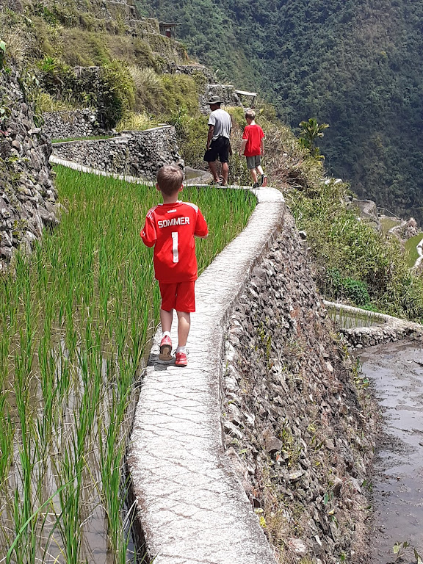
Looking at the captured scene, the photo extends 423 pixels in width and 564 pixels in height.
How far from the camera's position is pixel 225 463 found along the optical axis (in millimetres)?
2793

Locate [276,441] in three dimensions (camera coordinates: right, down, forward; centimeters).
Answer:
(44, 108, 448)

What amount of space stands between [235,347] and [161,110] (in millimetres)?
24263

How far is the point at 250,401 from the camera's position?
14.4 ft

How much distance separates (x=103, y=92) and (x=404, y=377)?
13975 mm

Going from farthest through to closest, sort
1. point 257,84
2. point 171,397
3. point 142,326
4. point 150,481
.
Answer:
point 257,84 > point 142,326 > point 171,397 > point 150,481

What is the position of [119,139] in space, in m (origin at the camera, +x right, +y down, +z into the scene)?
(-2.56, -3.96, 18.31)

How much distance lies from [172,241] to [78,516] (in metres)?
1.87

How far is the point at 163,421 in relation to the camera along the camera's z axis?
3133mm

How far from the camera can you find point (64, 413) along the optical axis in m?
3.08

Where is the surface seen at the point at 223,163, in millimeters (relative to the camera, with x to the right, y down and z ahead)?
(211, -2068, 11516)

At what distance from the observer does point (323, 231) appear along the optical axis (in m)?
16.1

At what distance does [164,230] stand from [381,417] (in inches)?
287

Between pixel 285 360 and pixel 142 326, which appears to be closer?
pixel 142 326

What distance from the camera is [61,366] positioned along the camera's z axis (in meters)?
3.21

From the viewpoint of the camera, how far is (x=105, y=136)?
795 inches

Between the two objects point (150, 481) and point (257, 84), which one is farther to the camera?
point (257, 84)

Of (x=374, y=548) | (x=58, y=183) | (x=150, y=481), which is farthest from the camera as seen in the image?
(x=58, y=183)

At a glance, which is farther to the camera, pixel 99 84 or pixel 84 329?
pixel 99 84

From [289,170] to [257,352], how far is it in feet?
43.6

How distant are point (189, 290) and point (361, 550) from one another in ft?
11.5

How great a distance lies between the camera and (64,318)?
4.25 meters

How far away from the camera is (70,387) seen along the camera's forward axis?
3389 mm
